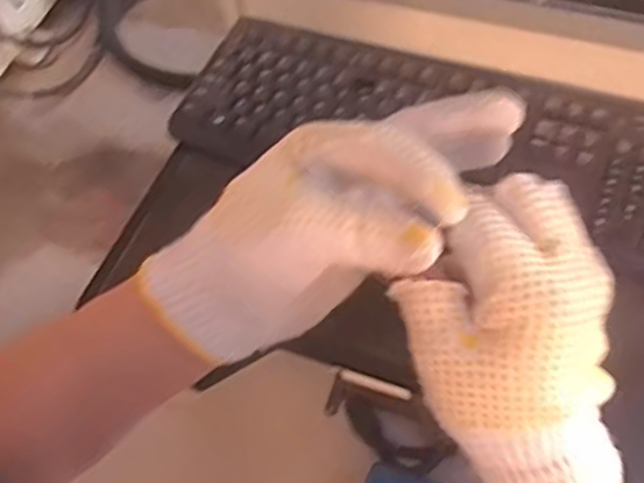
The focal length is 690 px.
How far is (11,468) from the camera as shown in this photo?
383 millimetres

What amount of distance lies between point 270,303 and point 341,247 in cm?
4.6

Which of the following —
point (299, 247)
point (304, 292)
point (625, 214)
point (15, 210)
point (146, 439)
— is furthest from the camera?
point (15, 210)

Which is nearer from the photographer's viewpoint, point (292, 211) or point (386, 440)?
point (292, 211)

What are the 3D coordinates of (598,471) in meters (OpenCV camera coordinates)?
(0.123, 0.103, 0.297)

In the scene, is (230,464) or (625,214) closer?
(625,214)

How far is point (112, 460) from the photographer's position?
133.7 cm

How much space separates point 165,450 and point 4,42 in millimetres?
1394

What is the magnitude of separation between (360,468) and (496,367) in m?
1.27

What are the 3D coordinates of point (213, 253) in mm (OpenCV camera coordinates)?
(-46, 5, 297)

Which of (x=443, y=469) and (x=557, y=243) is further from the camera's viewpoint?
(x=443, y=469)

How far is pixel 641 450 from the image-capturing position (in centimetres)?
43.5

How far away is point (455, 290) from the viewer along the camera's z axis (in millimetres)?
290

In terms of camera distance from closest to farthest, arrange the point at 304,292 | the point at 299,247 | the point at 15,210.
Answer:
the point at 299,247
the point at 304,292
the point at 15,210

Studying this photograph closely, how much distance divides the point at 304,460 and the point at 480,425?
1.23 m

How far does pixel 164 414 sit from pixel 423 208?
1233 millimetres

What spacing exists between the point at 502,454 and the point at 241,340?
0.13 metres

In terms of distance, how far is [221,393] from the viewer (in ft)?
4.77

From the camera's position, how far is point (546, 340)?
266 millimetres

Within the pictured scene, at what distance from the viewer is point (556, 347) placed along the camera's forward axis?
26.8cm

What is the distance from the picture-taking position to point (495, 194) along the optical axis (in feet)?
0.97

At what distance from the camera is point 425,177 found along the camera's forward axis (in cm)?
27.3

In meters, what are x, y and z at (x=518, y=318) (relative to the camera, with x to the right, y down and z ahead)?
(0.078, 0.031, 0.268)
